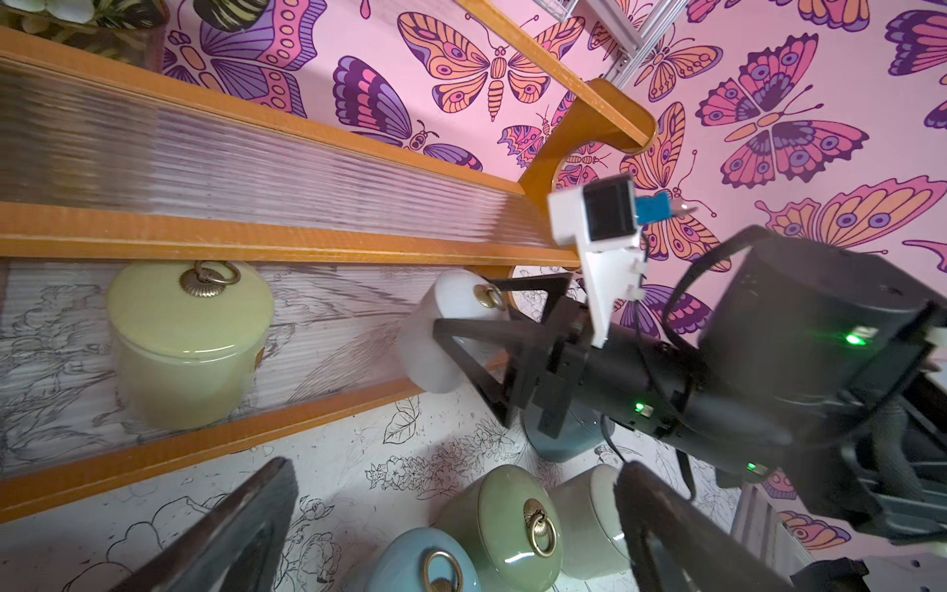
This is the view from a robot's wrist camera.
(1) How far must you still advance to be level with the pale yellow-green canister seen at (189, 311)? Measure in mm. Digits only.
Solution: 95
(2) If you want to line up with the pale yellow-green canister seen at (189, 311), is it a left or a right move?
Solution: left
